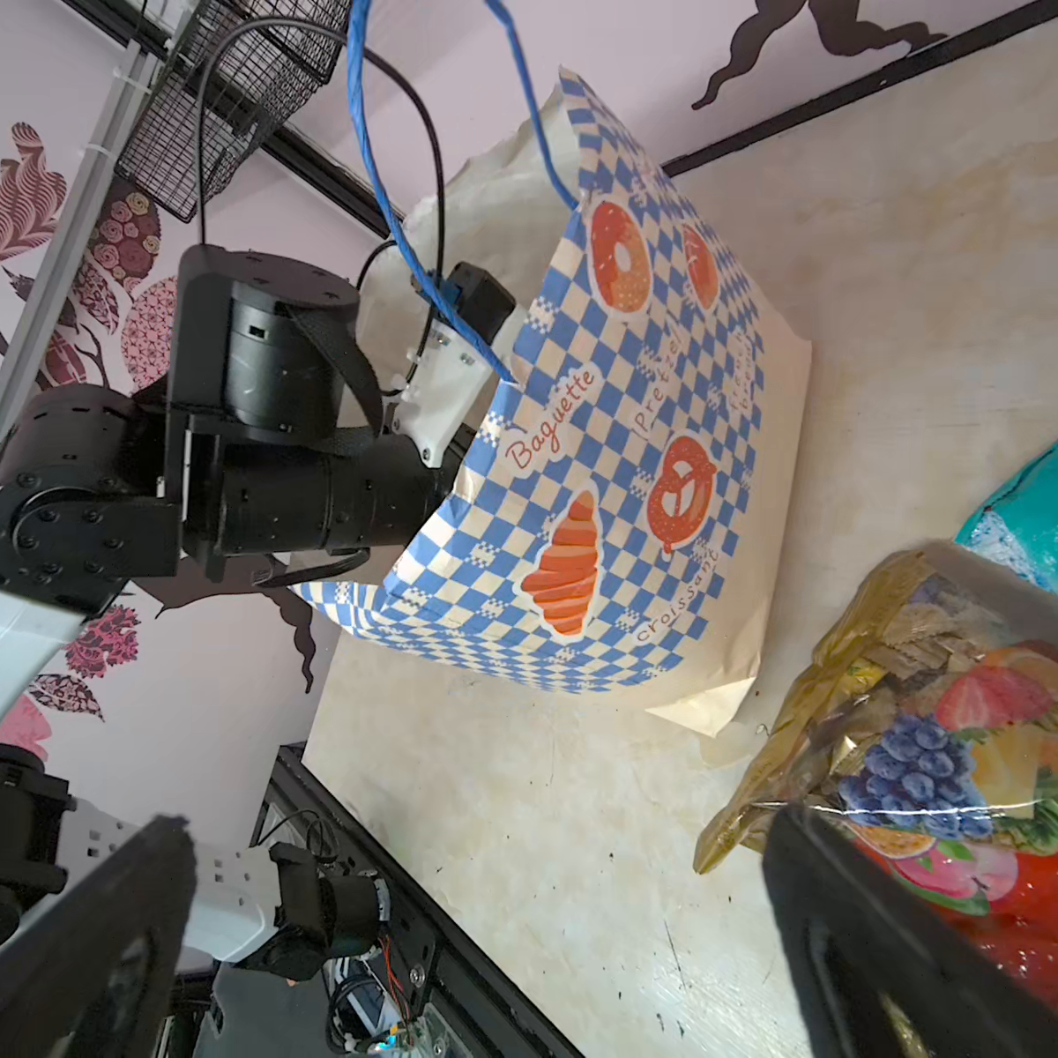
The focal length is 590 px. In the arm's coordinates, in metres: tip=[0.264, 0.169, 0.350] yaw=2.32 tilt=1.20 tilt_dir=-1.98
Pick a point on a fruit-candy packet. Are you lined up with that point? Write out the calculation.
Fruit-candy packet: at (987, 765)
Going straight down, the gripper lands at: (947, 890)
Error right in the image ≈ 0.035 m
Error up in the image ≈ 0.040 m
Image right, in the arm's axes = (cos(yaw), sin(yaw)) = (cos(2.32), sin(2.32)) = (-0.681, 0.732)
Image up, in the arm's axes = (-sin(yaw), cos(yaw)) = (-0.732, -0.681)
Move = error right · image right + error up · image up = 0.035 · (-0.681, 0.732) + 0.040 · (-0.732, -0.681) = (-0.053, -0.002) m
New position = tip + move = (0.264, 0.169) + (-0.053, -0.002) = (0.211, 0.167) m
Distance to move = √((-0.053)² + (-0.002)²) = 0.053 m
Lined up (within 0.02 m)? 0.053 ≥ 0.02, so no
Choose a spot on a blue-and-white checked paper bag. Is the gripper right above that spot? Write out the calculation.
Blue-and-white checked paper bag: at (657, 358)
Going straight down, the gripper lands at: (947, 890)
Error right in the image ≈ -0.011 m
Error up in the image ≈ 0.199 m
Image right, in the arm's axes = (cos(yaw), sin(yaw)) = (cos(2.32), sin(2.32)) = (-0.681, 0.732)
Image up, in the arm's axes = (-sin(yaw), cos(yaw)) = (-0.732, -0.681)
Move = error right · image right + error up · image up = -0.011 · (-0.681, 0.732) + 0.199 · (-0.732, -0.681) = (-0.138, -0.144) m
New position = tip + move = (0.264, 0.169) + (-0.138, -0.144) = (0.126, 0.025) m
Distance to move = √((-0.138)² + (-0.144)²) = 0.199 m
Lined up (within 0.02 m)? 0.199 ≥ 0.02, so no
